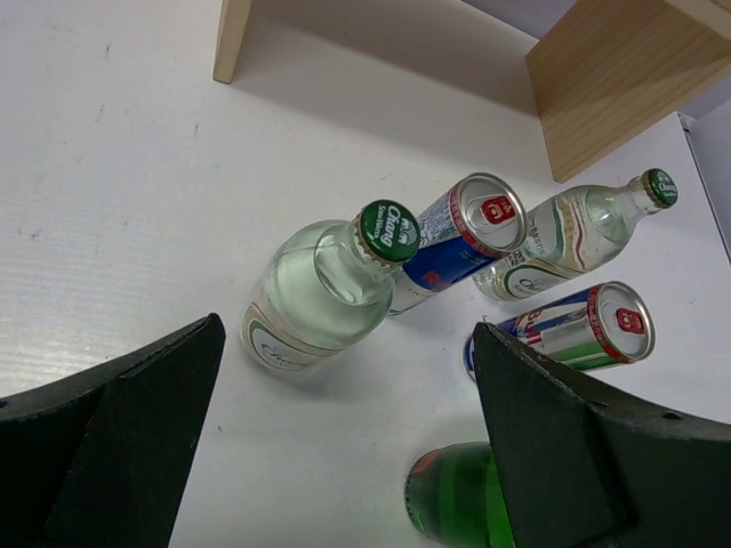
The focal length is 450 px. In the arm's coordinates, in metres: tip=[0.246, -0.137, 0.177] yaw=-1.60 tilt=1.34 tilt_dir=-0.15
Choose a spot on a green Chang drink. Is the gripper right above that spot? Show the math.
Green Chang drink: at (455, 505)
Going straight down, the gripper lands at: (238, 400)
Offset right in the picture ≈ 0.122 m
Offset up in the picture ≈ -0.059 m
Picture right, in the arm's axes = (cos(yaw), sin(yaw)) = (cos(-1.60), sin(-1.60)) = (-0.029, -1.000)
Picture up, in the arm's axes = (-sin(yaw), cos(yaw)) = (1.000, -0.029)
Move = offset right × picture right + offset up × picture up = 0.122 × (-0.029, -1.000) + (-0.059) × (1.000, -0.029) = (-0.063, -0.120) m
New position = tip + move = (0.246, -0.137) + (-0.063, -0.120) = (0.183, -0.257) m
Length of the move = √((-0.063)² + (-0.120)²) = 0.136 m
Lined up (within 0.02 m)? 0.136 ≥ 0.02, so no
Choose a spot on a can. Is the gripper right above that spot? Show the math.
Can: at (473, 225)
Going straight down, the gripper lands at: (238, 400)
Offset right in the picture ≈ 0.092 m
Offset up in the picture ≈ 0.085 m
Picture right, in the arm's axes = (cos(yaw), sin(yaw)) = (cos(-1.60), sin(-1.60)) = (-0.029, -1.000)
Picture up, in the arm's axes = (-sin(yaw), cos(yaw)) = (1.000, -0.029)
Move = offset right × picture right + offset up × picture up = 0.092 × (-0.029, -1.000) + 0.085 × (1.000, -0.029) = (0.082, -0.094) m
New position = tip + move = (0.246, -0.137) + (0.082, -0.094) = (0.328, -0.231) m
Length of the move = √(0.082² + (-0.094)²) = 0.125 m
Lined up (within 0.02 m)? 0.125 ≥ 0.02, so no
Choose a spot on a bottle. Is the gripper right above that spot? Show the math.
Bottle: at (579, 228)
Going straight down, the gripper lands at: (238, 400)
Offset right in the picture ≈ 0.202 m
Offset up in the picture ≈ 0.120 m
Picture right, in the arm's axes = (cos(yaw), sin(yaw)) = (cos(-1.60), sin(-1.60)) = (-0.029, -1.000)
Picture up, in the arm's axes = (-sin(yaw), cos(yaw)) = (1.000, -0.029)
Move = offset right × picture right + offset up × picture up = 0.202 × (-0.029, -1.000) + 0.120 × (1.000, -0.029) = (0.114, -0.205) m
New position = tip + move = (0.246, -0.137) + (0.114, -0.205) = (0.360, -0.342) m
Length of the move = √(0.114² + (-0.205)²) = 0.235 m
Lined up (within 0.02 m)? 0.235 ≥ 0.02, so no
